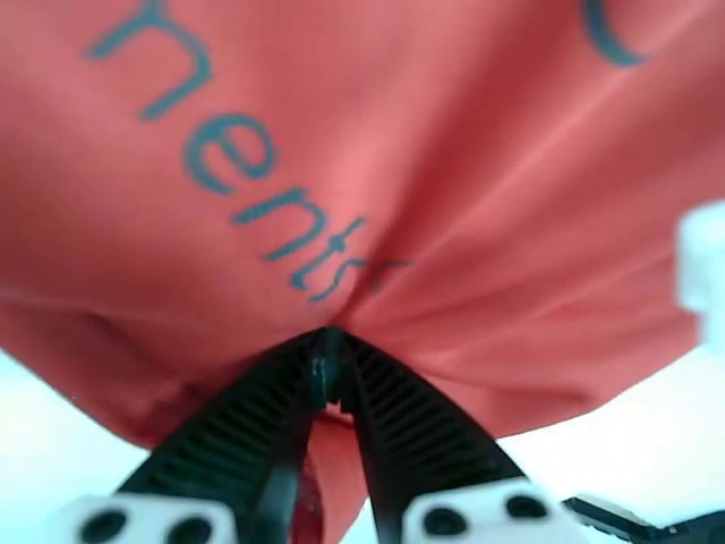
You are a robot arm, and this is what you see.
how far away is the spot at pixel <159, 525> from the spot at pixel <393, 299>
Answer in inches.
approx. 2.6 in
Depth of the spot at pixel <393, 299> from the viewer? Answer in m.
approx. 0.120 m
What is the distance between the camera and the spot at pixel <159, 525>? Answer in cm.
approx. 7.2 cm
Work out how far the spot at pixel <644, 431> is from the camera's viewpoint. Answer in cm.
approx. 16.4 cm
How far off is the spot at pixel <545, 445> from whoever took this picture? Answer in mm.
approx. 163 mm
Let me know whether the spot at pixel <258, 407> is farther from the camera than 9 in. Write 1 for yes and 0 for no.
0
